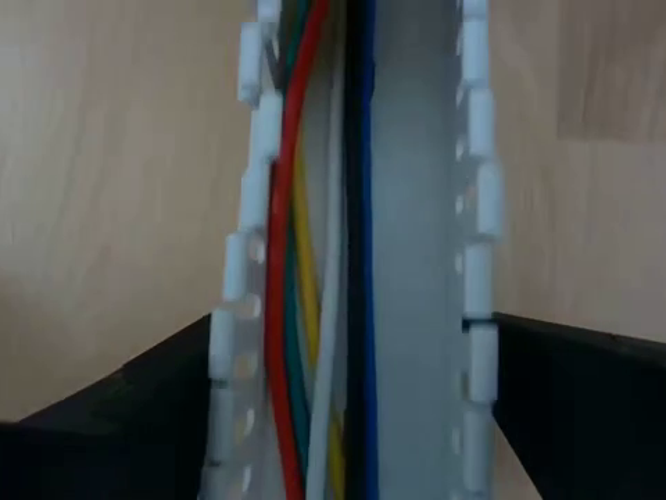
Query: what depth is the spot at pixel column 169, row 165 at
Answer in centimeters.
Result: 13.5 cm.
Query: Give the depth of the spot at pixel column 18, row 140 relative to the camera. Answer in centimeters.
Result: 14.2 cm.
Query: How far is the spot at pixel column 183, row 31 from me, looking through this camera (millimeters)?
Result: 141 mm.
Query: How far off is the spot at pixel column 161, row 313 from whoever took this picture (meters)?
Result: 0.130 m.
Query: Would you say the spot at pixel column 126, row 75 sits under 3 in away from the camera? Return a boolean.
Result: False
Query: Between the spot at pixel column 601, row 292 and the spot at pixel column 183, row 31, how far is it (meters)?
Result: 0.144 m.
